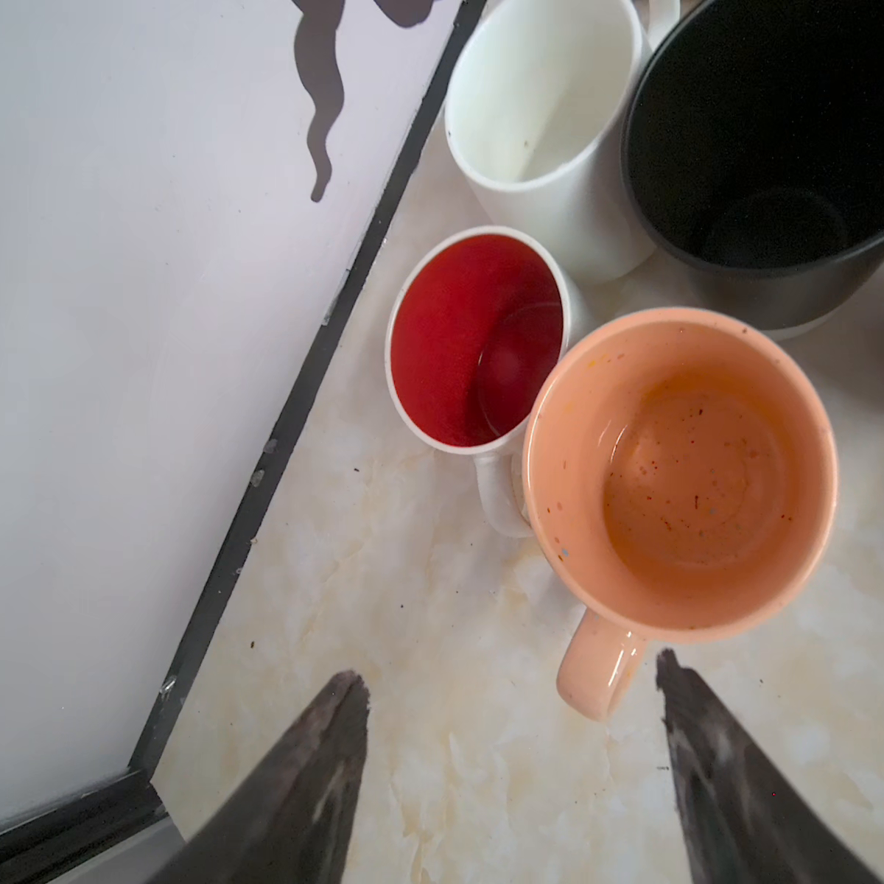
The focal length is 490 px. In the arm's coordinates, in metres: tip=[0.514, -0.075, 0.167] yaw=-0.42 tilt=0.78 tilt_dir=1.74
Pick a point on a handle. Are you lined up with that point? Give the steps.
Handle: at (605, 649)
Spot straight below the gripper: (608, 629)
Error right in the image ≈ -0.001 m
Error up in the image ≈ -0.005 m
Image right, in the arm's axes = (cos(yaw), sin(yaw)) = (cos(-0.42), sin(-0.42)) = (0.913, -0.408)
Image up, in the arm's axes = (-sin(yaw), cos(yaw)) = (0.408, 0.913)
Move = error right × image right + error up × image up = -0.001 × (0.913, -0.408) + (-0.005) × (0.408, 0.913) = (-0.003, -0.004) m
Target = tip + move = (0.514, -0.075) + (-0.003, -0.004) = (0.511, -0.079) m
Distance to move = √((-0.003)² + (-0.004)²) = 0.005 m
Lined up (within 0.02 m)? 0.005 < 0.02, so yes
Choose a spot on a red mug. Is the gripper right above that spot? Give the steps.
Red mug: at (488, 320)
Spot straight below the gripper: (608, 629)
Error right in the image ≈ -0.074 m
Error up in the image ≈ 0.125 m
Image right, in the arm's axes = (cos(yaw), sin(yaw)) = (cos(-0.42), sin(-0.42)) = (0.913, -0.408)
Image up, in the arm's axes = (-sin(yaw), cos(yaw)) = (0.408, 0.913)
Move = error right × image right + error up × image up = -0.074 × (0.913, -0.408) + 0.125 × (0.408, 0.913) = (-0.017, 0.144) m
Target = tip + move = (0.514, -0.075) + (-0.017, 0.144) = (0.497, 0.069) m
Distance to move = √((-0.017)² + 0.144²) = 0.145 m
Lined up (within 0.02 m)? 0.145 ≥ 0.02, so no
